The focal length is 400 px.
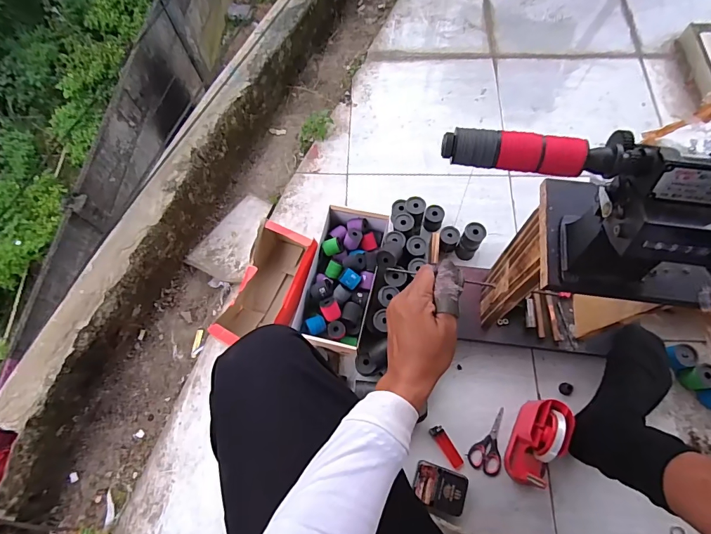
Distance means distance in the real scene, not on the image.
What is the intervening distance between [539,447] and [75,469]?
2.885ft

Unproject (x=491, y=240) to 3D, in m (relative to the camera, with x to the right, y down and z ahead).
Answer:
(0.311, -0.060, 0.907)

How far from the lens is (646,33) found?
3.744ft

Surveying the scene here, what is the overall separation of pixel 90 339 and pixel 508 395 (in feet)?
2.686

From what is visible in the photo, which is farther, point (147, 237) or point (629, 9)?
point (629, 9)

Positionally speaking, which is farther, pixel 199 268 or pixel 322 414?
pixel 199 268

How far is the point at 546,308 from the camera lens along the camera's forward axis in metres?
0.776

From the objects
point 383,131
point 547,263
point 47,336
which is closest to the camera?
point 547,263

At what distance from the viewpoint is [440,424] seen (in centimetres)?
77.2

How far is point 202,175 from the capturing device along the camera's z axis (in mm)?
917

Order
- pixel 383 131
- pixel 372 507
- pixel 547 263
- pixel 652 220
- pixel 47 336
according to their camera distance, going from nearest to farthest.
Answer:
pixel 652 220 → pixel 372 507 → pixel 547 263 → pixel 47 336 → pixel 383 131

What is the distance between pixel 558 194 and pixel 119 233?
806 mm

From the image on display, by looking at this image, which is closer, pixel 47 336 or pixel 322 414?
pixel 322 414

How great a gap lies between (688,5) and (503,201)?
945 millimetres

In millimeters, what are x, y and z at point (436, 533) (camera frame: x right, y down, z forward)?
(98, 322, 478)

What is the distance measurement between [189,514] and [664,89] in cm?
149.9

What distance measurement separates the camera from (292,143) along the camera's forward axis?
1.091 m

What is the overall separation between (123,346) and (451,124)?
0.949m

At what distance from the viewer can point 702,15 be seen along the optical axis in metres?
1.170

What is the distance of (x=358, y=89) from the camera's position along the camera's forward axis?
109.5 centimetres

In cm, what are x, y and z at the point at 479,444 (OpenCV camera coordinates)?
(23.6, 33.7, 75.2)

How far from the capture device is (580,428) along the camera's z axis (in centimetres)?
69.1

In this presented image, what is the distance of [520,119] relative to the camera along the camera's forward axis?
3.411 feet
